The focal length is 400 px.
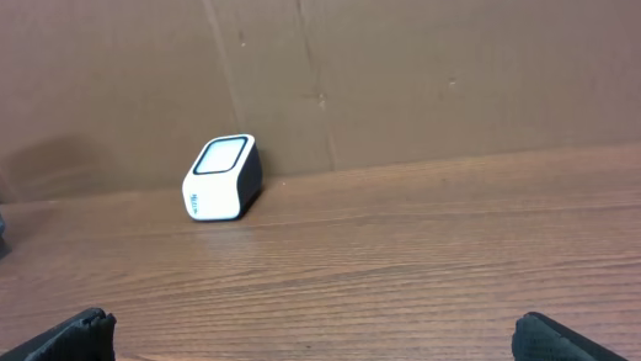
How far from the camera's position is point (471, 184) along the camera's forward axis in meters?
0.53

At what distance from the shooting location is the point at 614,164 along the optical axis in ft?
1.60

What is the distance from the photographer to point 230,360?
1.114ft

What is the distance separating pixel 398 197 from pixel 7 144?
2.630 ft

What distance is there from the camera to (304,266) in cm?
43.8

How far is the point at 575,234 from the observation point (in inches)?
15.32

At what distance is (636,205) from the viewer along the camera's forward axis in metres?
0.41

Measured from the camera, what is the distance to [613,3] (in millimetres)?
477

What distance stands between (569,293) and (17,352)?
36.9 cm

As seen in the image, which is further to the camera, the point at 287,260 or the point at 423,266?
the point at 287,260

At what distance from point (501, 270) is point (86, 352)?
360 millimetres

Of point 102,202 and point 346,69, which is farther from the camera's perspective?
point 102,202

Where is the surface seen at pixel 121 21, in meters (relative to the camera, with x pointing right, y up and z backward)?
(-0.318, 0.254, -0.639)

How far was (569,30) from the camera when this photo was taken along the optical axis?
1.640 ft

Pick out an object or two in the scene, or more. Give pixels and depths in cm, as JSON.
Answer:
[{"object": "brown cardboard wall", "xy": [450, 51], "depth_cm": 54.3}, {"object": "scanner", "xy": [223, 178], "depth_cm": 55.9}]

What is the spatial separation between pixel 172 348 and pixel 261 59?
42.0cm

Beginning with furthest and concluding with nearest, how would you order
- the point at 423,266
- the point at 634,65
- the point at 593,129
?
the point at 593,129, the point at 634,65, the point at 423,266

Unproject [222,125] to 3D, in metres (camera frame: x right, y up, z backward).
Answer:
(-0.166, 0.094, -0.678)
